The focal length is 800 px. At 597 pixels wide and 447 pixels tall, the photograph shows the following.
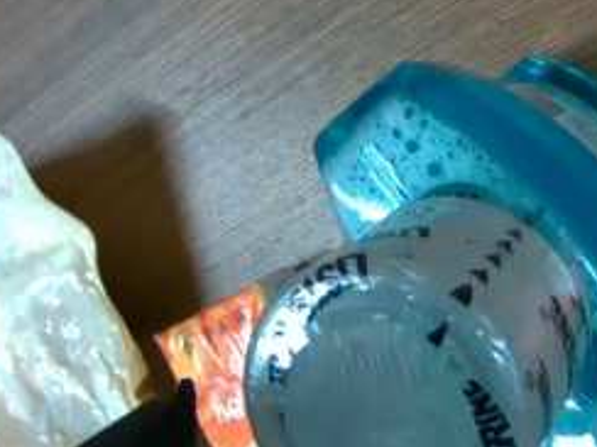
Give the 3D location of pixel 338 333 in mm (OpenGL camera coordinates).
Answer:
(4, -10, -78)

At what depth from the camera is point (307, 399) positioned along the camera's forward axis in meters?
0.081

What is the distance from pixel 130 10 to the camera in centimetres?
30.3

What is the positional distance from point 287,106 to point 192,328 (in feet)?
0.265

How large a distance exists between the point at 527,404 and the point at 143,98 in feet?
0.838

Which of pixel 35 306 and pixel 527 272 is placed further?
pixel 35 306

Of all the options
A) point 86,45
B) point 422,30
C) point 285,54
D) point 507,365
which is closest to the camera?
point 507,365

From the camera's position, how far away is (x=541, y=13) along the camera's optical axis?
0.742 feet

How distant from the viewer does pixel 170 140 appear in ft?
1.003

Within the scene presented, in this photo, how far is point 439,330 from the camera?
7.3 centimetres

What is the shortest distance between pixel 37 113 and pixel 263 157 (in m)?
0.103

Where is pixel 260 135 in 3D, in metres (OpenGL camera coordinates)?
(-0.012, 0.031, -0.286)

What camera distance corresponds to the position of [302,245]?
0.938 ft

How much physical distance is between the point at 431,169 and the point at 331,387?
1.75 inches

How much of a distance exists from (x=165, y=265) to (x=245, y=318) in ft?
0.200

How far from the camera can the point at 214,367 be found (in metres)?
0.278

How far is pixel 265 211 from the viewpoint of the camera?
291 millimetres

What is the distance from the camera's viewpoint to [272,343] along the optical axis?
0.272 ft

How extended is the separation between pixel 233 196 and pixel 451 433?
0.745 feet

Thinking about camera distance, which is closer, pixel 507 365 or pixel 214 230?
pixel 507 365

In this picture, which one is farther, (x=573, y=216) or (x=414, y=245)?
(x=573, y=216)

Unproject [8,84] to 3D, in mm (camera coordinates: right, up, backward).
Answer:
(-112, 56, -340)

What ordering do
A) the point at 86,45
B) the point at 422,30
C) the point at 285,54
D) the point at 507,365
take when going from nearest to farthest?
the point at 507,365 < the point at 422,30 < the point at 285,54 < the point at 86,45
